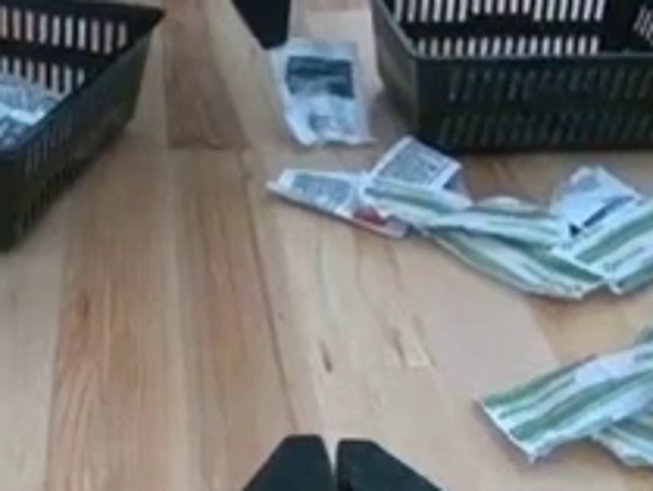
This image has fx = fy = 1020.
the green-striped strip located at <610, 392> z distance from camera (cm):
33.2
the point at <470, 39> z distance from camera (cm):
57.0
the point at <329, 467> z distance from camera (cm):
9.5
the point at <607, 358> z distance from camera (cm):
34.7
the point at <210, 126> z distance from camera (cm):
50.5
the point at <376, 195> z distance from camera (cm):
43.7
